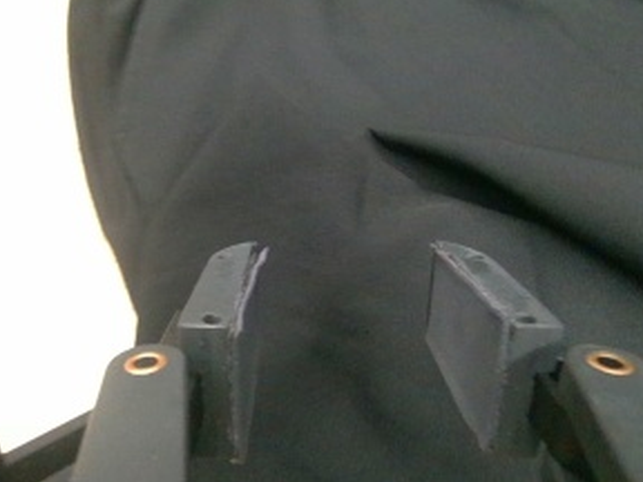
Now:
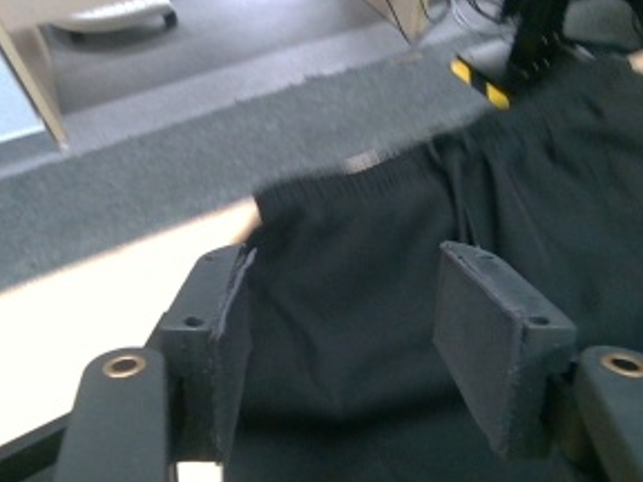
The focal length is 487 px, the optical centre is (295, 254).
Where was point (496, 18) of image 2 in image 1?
out of view
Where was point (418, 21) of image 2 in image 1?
out of view
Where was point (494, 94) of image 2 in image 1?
out of view
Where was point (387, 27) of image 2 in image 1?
out of view
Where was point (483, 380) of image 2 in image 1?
on the gripper
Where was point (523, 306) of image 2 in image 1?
on the gripper
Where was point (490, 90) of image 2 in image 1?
out of view
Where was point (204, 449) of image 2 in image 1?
on the gripper
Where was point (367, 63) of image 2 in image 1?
out of view
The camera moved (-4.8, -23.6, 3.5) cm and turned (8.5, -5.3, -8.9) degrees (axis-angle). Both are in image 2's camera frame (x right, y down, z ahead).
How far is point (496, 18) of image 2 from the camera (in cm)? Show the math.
In image 1: out of view, so can't triangulate
Depth by eye ≈ 156.1 cm
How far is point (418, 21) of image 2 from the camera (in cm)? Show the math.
In image 1: out of view, so can't triangulate
Depth by eye ≈ 153.2 cm
